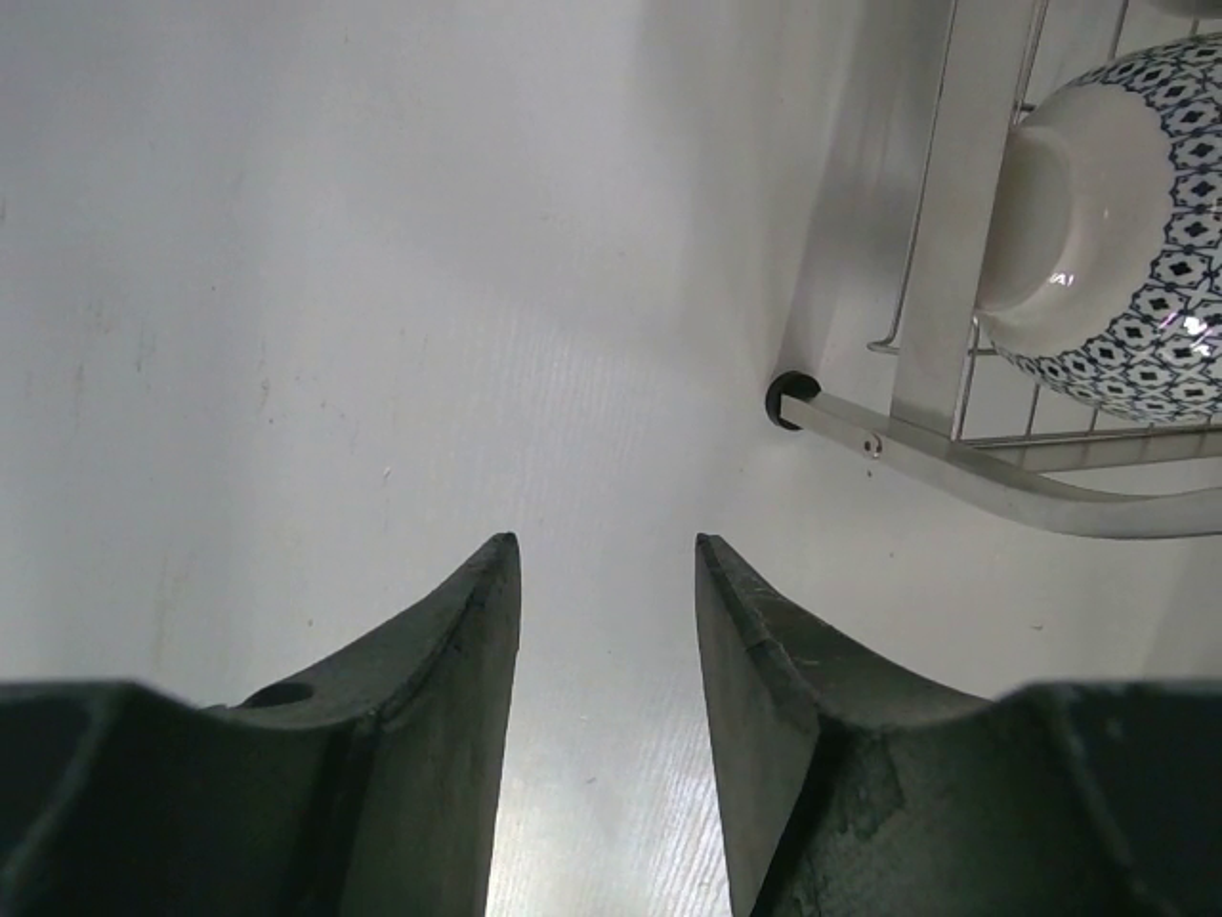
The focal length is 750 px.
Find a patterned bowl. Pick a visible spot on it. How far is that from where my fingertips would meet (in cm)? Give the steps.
Where the fingertips would meet: at (605, 552), depth ≈ 14.9 cm
Patterned bowl: at (1100, 281), depth ≈ 19.6 cm
Forward = object depth − fingertip depth = 19.6 − 14.9 = 4.7 cm
Right of the fingertips ≈ 13.1 cm
Down from the fingertips ≈ -6.6 cm
Total distance = √(forward² + right² + down²) = √(4.7² + 13.1² + (-6.6)²) = 15.4 cm
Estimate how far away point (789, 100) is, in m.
0.27
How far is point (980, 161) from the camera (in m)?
0.21
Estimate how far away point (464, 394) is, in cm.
25.7
